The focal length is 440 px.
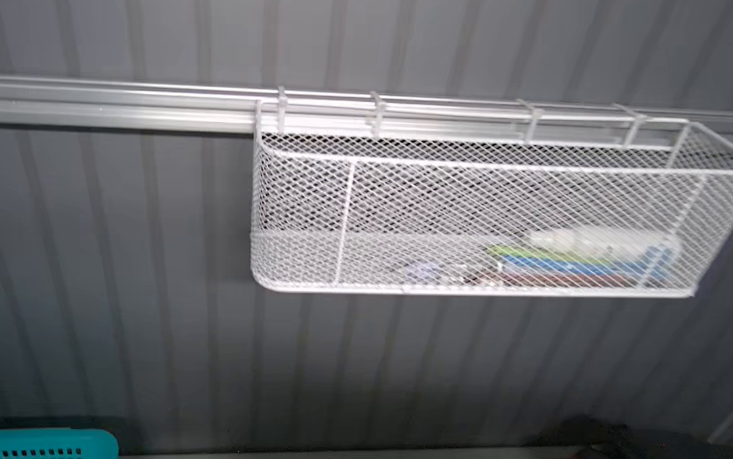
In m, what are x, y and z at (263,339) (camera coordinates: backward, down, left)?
(-0.529, 0.128, 0.129)

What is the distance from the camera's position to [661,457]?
621mm

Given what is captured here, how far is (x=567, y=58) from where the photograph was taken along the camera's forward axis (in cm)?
46.7

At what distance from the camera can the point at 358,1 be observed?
39.8 centimetres

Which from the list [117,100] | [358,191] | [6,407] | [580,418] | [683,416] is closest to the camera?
[358,191]

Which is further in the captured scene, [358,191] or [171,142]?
[171,142]

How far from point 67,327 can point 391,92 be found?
42.9cm

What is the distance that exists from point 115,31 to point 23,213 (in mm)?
193

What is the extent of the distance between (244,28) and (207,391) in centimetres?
41.0

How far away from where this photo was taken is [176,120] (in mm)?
379

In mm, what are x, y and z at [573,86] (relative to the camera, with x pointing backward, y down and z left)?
(-482, -119, -182)

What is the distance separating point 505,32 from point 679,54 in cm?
16.8

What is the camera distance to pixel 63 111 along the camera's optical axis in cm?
35.1

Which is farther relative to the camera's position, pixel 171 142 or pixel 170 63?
pixel 171 142

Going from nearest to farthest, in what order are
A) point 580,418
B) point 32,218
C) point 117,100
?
point 117,100 < point 32,218 < point 580,418

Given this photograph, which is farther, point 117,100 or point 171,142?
point 171,142

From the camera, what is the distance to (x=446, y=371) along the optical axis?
0.622m

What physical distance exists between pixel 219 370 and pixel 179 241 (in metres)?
0.183

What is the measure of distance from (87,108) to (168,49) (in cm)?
8.6

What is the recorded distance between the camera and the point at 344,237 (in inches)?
13.51

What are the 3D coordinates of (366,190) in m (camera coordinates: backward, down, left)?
(-0.327, -0.025, 0.003)

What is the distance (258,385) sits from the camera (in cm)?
56.1

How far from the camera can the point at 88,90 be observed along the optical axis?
1.161 feet
